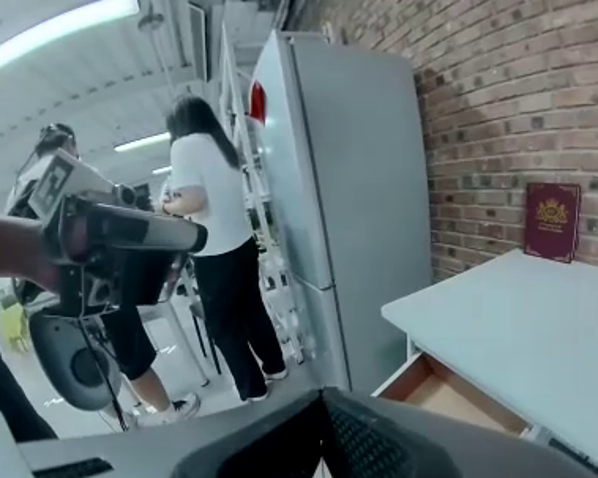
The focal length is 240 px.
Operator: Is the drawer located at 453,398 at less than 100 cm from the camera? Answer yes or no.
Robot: Yes
